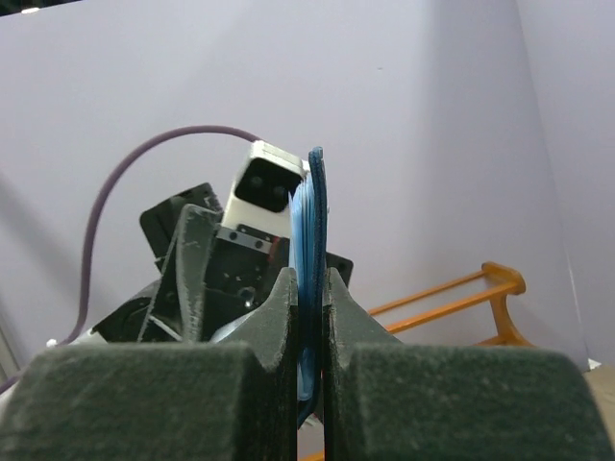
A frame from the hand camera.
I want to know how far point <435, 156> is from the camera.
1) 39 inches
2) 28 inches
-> 2)
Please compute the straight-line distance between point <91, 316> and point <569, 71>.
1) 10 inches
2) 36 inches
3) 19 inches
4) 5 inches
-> 2)
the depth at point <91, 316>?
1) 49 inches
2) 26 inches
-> 2)
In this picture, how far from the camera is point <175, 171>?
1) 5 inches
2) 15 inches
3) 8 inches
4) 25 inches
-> 4)
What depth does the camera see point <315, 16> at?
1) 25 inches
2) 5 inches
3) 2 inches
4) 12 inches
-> 1)
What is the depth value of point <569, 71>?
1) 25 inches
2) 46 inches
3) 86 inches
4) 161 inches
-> 1)
